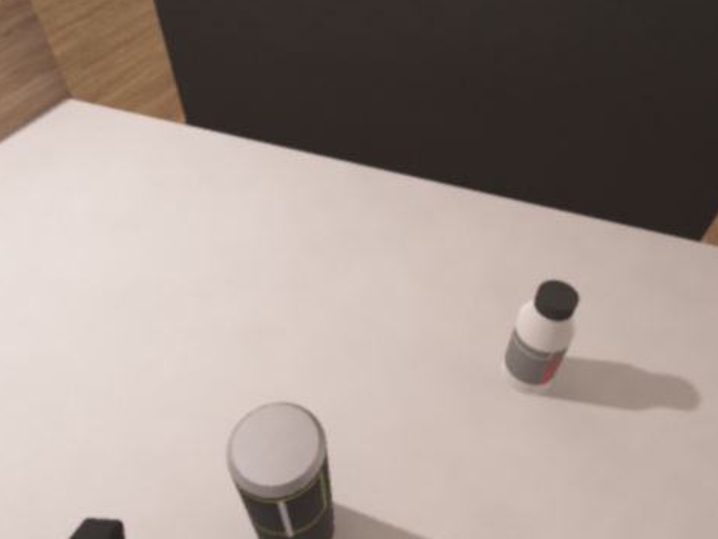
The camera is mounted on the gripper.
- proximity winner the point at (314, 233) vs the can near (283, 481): The can near (283, 481)
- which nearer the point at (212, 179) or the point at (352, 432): The point at (352, 432)
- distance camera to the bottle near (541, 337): 16 inches
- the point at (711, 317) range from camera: 20 inches
